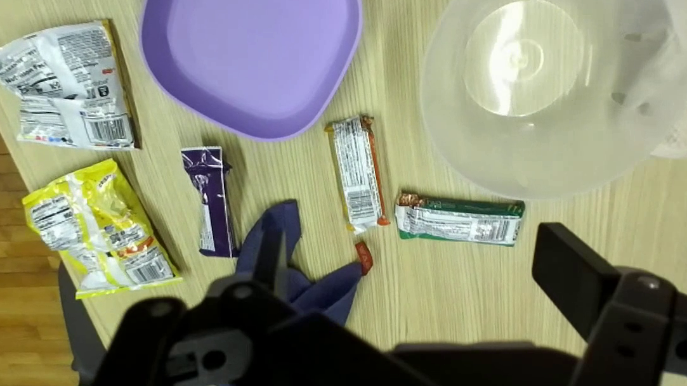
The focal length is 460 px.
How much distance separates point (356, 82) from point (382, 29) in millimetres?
54

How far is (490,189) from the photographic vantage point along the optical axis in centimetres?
39.4

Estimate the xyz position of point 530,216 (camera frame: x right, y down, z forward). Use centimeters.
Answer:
(19.8, 2.5, 50.2)

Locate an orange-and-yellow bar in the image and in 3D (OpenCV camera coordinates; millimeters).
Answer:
[357,174], at (13, -18, 461)

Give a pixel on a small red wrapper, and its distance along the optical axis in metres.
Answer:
[363, 258], 0.512 metres

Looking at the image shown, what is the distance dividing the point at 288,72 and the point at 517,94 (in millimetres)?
219

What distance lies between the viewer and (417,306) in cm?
56.1

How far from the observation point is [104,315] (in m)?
0.594

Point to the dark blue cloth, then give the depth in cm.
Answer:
[319,295], 53.8 cm

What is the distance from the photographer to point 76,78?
433 millimetres

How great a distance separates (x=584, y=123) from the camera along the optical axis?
44.6 centimetres

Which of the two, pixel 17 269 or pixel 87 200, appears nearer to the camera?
pixel 87 200

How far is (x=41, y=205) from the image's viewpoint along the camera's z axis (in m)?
0.493

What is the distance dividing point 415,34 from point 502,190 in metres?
0.161

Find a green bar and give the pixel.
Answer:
(458, 219)

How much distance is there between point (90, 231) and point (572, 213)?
1.693 feet

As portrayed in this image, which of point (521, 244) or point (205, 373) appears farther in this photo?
point (521, 244)

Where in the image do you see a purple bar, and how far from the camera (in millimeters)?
(211, 199), 470 millimeters

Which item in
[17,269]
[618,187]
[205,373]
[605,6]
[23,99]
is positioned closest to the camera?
[205,373]

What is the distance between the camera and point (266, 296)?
110 millimetres

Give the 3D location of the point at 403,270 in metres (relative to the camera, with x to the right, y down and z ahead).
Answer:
(0.069, 0.090, 0.540)

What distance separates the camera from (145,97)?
0.464 metres
